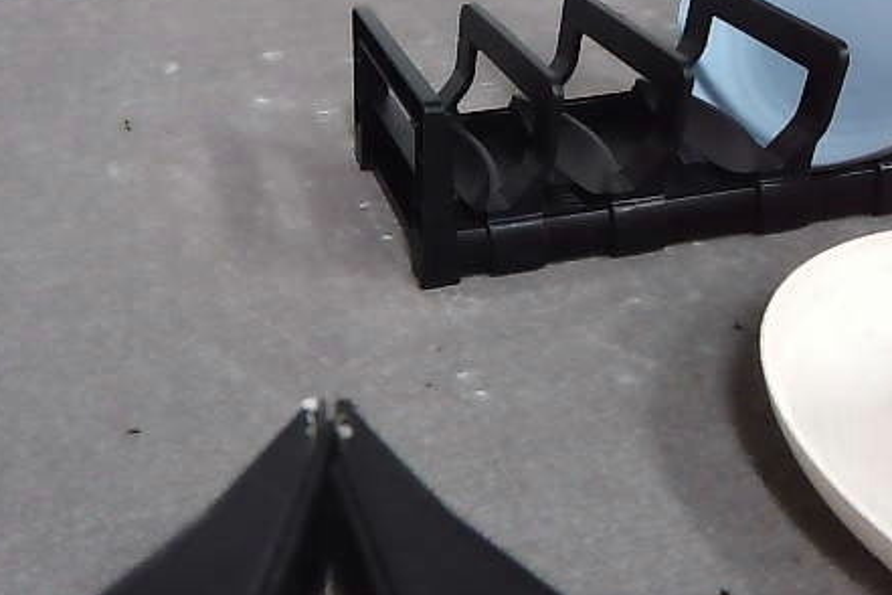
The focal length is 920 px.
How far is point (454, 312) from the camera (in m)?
0.346
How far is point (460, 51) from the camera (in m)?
0.430
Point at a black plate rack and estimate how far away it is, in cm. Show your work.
Position in the image: (534, 183)
Endpoints: (356, 151), (835, 106)
Size in the image = √((835 − 356)² + (151 − 106)²) = 481 px
Real size ≈ 20.4 cm
Distance from the camera = focal length × real size ÷ size in the image = 920 × 20.4 ÷ 481 = 39.0 cm
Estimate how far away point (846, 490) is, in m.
0.226
